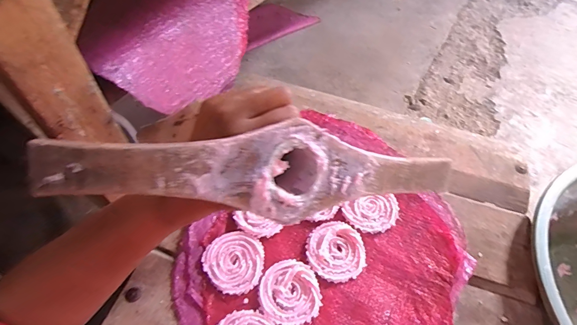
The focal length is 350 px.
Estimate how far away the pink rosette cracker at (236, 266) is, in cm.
45.8
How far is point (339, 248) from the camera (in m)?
0.464
